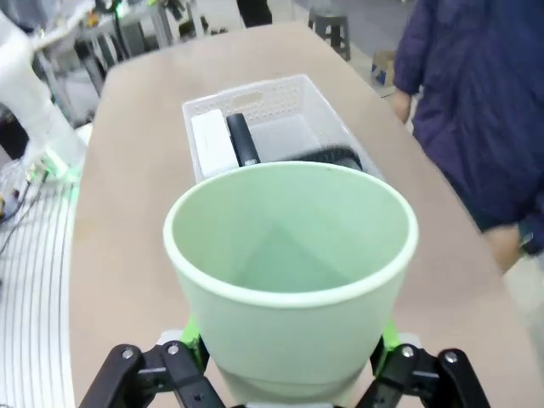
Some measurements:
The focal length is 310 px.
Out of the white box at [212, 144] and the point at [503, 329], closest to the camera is the point at [503, 329].
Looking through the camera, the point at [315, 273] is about 13.2 cm away.
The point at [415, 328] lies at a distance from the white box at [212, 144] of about 33.4 cm.
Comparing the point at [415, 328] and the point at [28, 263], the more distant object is the point at [28, 263].
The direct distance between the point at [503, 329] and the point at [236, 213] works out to 32.8 cm.
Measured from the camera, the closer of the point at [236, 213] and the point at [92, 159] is the point at [236, 213].
